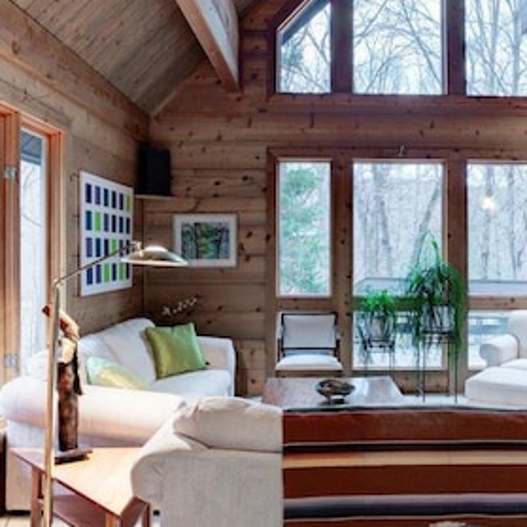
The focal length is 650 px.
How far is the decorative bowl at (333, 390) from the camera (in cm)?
384.4
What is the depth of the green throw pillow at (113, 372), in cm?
352.7
